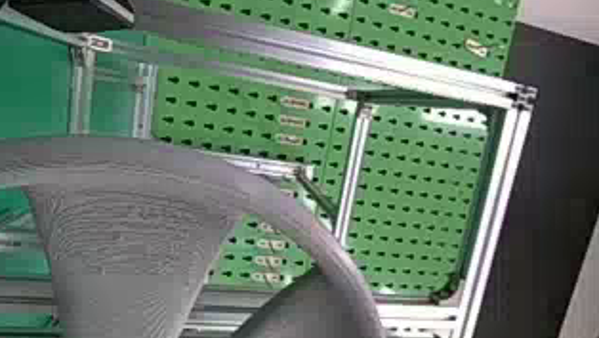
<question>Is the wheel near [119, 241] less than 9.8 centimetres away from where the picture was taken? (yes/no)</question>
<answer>no</answer>
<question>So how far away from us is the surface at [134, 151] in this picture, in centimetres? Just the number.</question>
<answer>16.4</answer>
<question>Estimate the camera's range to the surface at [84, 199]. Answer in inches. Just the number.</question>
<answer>6.9</answer>
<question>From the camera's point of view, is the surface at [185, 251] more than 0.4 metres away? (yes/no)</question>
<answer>no</answer>
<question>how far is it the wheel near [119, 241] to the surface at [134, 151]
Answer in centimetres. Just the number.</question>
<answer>4.5</answer>
